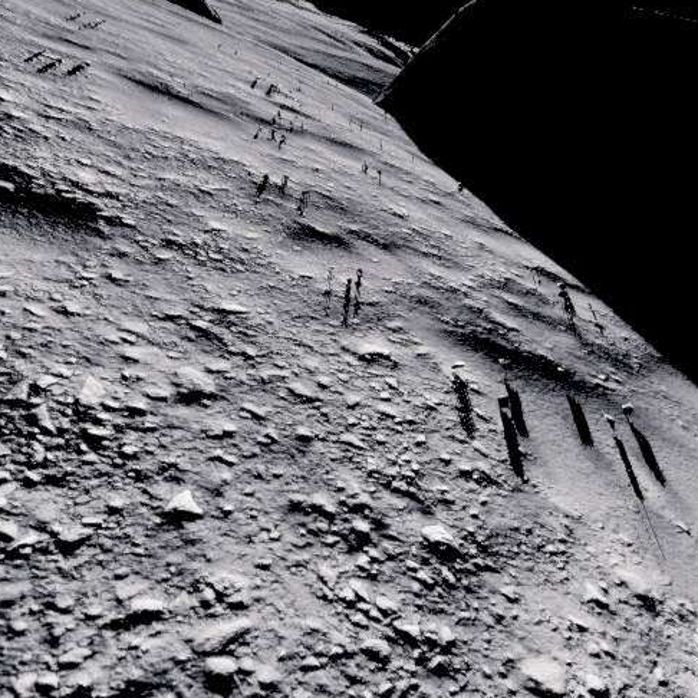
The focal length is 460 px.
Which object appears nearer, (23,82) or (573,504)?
(573,504)

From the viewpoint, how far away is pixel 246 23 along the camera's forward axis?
232 feet

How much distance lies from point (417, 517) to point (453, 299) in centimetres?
167

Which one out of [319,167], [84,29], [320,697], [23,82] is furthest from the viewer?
[84,29]

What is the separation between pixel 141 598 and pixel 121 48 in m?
6.37

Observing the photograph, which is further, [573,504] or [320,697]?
[573,504]

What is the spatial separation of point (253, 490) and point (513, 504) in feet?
2.58

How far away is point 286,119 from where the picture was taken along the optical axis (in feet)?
17.5

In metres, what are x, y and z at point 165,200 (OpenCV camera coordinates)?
(-0.89, -0.73, 2.34)

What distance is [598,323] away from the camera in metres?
3.26

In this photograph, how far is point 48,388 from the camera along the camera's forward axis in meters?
1.17

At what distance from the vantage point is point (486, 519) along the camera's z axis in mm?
1278

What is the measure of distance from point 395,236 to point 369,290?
1.03 m

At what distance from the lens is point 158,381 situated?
1311 millimetres

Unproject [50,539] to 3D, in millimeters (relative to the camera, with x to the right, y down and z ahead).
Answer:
(-538, 347, 878)

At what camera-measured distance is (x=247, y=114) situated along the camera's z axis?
4917 mm

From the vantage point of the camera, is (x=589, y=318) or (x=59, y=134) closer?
(x=59, y=134)

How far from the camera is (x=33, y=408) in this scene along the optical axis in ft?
3.62

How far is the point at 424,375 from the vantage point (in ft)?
6.03

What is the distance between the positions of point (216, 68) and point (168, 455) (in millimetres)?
6924

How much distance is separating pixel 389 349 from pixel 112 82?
3.70 m

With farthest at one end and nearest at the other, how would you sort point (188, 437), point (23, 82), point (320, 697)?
point (23, 82) > point (188, 437) > point (320, 697)

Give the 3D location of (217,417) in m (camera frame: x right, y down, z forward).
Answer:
(-0.35, 0.18, 1.27)
